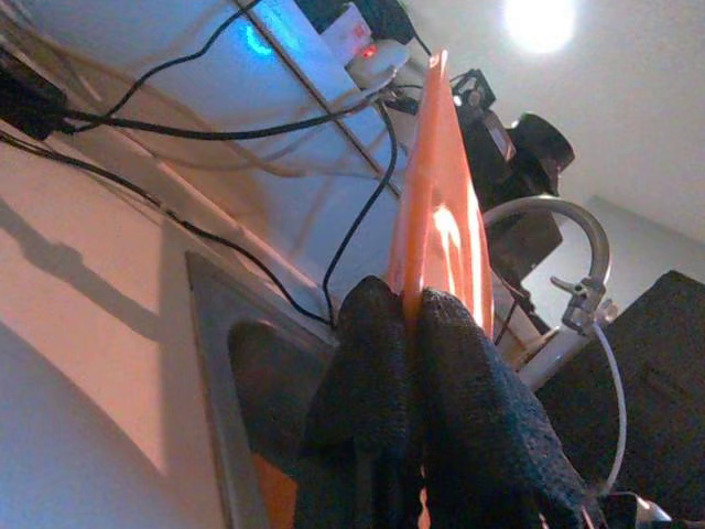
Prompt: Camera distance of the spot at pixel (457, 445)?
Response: About 6.0 centimeters

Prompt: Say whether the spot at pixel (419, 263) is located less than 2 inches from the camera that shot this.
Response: No

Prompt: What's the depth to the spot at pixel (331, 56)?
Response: About 43.8 centimeters

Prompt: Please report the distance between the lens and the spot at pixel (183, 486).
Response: About 20.9 centimeters

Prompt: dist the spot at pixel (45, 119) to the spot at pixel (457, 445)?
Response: About 41.4 centimeters

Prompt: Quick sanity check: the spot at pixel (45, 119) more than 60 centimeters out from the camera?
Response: No

